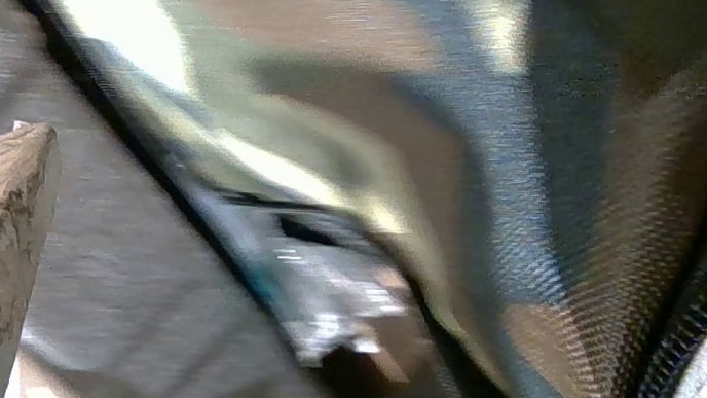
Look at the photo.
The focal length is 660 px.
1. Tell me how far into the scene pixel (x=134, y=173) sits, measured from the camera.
About 0.679 metres.
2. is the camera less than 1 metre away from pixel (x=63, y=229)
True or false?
true
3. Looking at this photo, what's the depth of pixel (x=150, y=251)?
Estimated at 0.706 metres.
